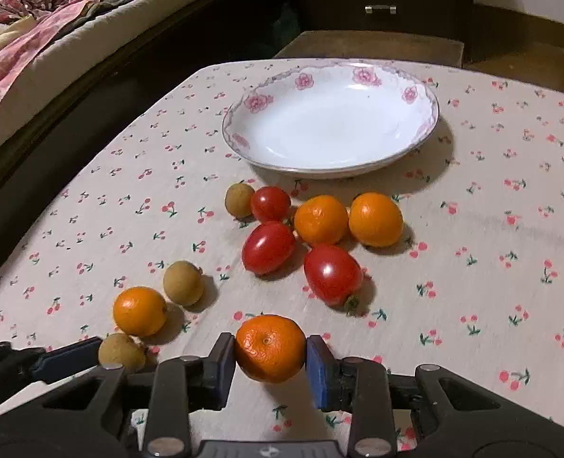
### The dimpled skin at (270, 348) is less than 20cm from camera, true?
Yes.

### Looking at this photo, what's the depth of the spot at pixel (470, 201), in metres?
~0.23m.

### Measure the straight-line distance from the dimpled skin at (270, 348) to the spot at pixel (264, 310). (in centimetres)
~8cm.

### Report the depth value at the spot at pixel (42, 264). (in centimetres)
~29cm.

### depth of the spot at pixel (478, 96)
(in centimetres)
~32cm.

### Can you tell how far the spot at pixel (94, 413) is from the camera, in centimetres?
~6cm.

